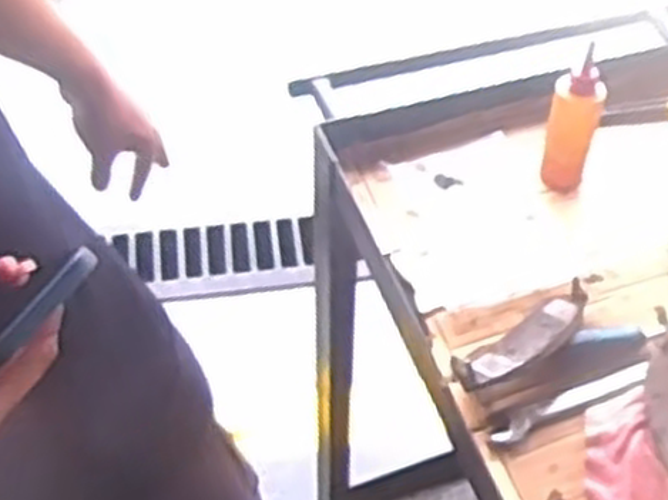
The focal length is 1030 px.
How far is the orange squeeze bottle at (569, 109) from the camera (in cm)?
93.7
